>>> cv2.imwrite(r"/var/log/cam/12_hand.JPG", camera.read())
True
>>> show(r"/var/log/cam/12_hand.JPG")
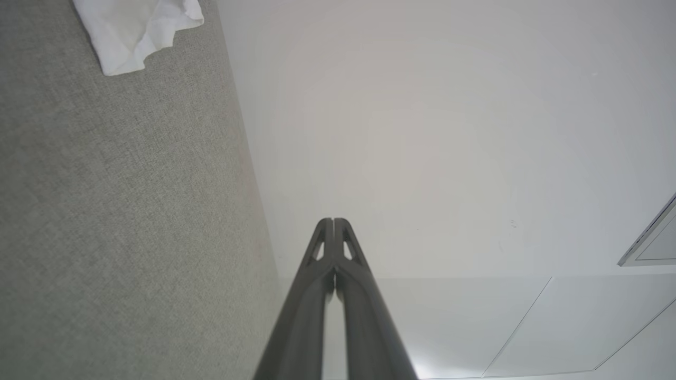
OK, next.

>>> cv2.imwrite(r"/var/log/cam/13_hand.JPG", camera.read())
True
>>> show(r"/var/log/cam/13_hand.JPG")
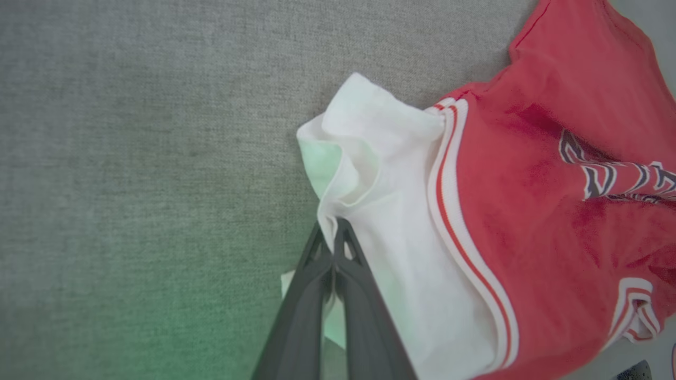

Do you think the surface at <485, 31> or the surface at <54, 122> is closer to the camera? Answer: the surface at <54, 122>
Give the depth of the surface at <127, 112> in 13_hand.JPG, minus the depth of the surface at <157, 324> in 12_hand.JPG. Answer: -7.5 centimeters
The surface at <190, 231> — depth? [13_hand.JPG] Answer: ~10.7 centimeters
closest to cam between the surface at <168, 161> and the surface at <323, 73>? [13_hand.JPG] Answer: the surface at <168, 161>
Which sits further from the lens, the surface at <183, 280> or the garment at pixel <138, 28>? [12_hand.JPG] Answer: the surface at <183, 280>
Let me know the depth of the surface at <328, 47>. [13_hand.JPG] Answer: ~13.6 centimeters
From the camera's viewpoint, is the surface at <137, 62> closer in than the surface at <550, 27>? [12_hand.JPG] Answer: yes
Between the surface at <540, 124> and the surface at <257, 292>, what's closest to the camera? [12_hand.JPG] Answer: the surface at <257, 292>
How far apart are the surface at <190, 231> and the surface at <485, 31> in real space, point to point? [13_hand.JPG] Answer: ~21.4 centimeters
